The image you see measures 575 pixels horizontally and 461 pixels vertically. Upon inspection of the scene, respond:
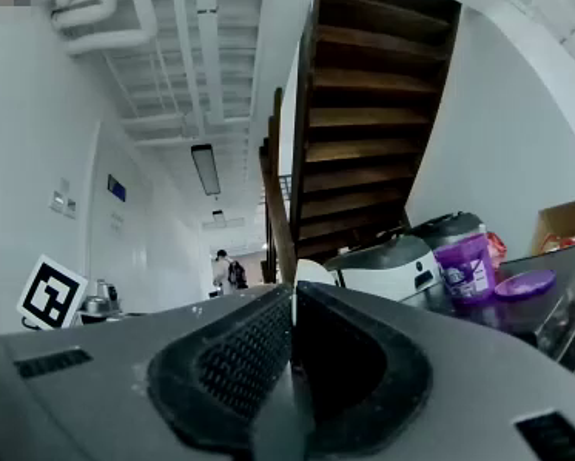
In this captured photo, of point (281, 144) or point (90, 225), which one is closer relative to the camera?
point (90, 225)

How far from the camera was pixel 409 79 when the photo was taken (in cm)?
141.8

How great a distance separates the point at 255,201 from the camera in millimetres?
4416

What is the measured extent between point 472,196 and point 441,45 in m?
1.274

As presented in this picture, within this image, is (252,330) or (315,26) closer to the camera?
(252,330)

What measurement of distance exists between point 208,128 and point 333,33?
1.556m

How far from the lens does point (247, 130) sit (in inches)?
91.31

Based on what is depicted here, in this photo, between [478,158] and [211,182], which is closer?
[478,158]

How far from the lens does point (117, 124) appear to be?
1441mm

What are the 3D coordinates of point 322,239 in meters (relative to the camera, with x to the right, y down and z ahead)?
(0.364, 0.101, 2.417)

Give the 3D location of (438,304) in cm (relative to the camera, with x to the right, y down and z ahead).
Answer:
(47.3, 25.7, 67.5)

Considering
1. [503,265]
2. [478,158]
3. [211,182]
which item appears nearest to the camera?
[503,265]

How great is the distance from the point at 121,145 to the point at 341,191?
1.906m

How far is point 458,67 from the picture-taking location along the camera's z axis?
49.29 inches

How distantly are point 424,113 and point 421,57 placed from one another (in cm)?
52.9

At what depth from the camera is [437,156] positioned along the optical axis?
5.793ft

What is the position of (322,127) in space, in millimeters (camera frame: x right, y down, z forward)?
(246, -703, 1469)

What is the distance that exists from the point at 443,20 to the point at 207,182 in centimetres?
295.8

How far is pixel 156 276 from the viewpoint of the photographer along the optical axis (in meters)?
2.183

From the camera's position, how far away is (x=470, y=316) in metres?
0.495

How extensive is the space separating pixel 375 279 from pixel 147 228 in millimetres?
2026

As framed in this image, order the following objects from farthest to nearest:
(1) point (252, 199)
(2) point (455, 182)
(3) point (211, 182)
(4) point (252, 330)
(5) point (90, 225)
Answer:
(1) point (252, 199) → (3) point (211, 182) → (2) point (455, 182) → (5) point (90, 225) → (4) point (252, 330)

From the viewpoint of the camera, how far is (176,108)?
1640 mm
